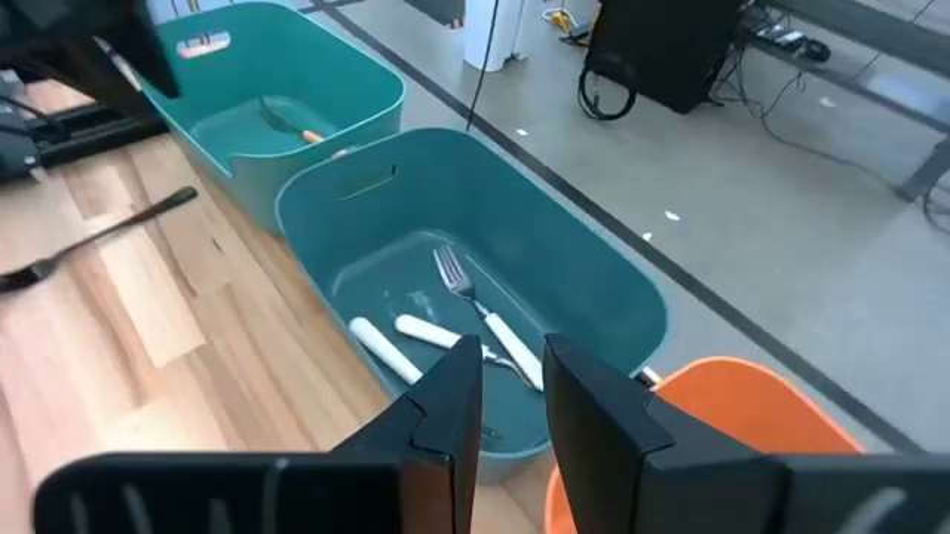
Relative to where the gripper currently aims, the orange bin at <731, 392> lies 16 cm to the right and 13 cm down.
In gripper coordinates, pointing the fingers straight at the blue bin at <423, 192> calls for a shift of 6 cm to the left and 4 cm down.
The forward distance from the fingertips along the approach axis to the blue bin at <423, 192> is 37 cm.
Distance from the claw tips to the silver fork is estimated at 36 cm.
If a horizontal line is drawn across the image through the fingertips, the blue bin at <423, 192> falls above it.
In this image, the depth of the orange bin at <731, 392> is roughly 32 cm.
